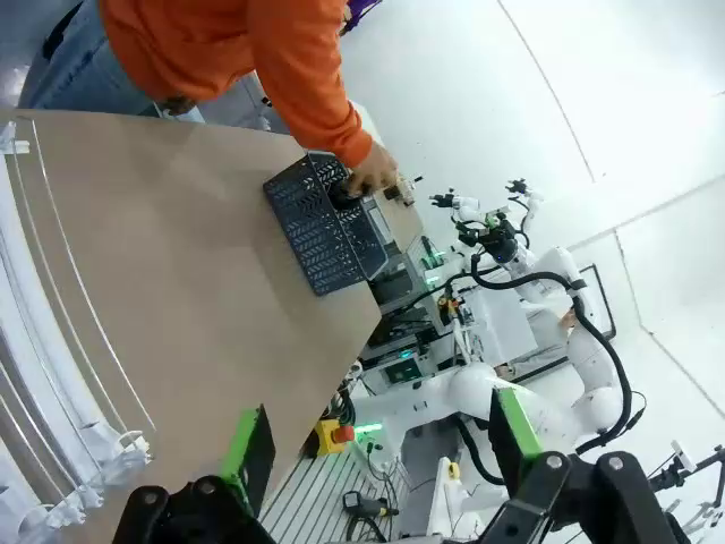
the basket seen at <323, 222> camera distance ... 2.7 ft
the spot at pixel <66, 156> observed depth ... 1.3 ft
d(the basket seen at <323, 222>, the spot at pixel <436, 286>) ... 6.0 ft
